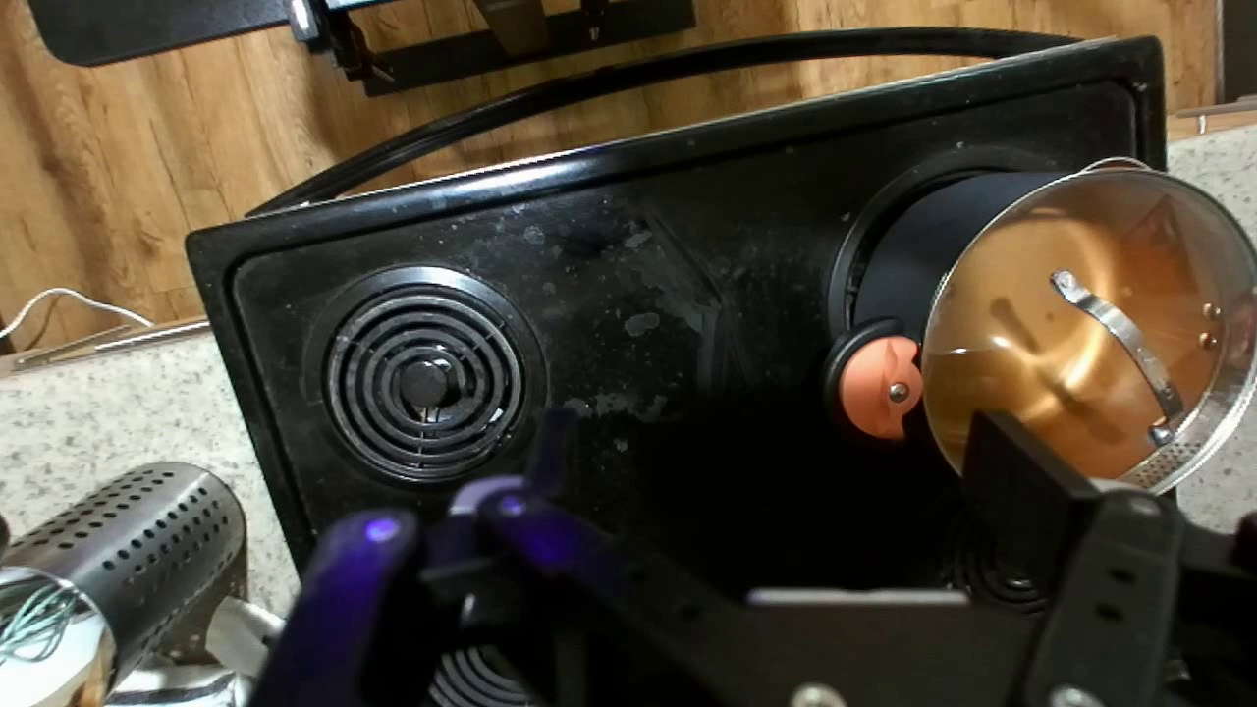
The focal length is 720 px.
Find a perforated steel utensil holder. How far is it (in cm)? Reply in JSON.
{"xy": [141, 543], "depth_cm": 50.4}
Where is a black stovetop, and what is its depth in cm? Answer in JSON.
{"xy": [617, 281], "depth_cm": 56.4}
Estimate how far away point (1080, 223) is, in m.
0.54
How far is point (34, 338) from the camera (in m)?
1.37
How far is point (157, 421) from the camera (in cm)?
60.0
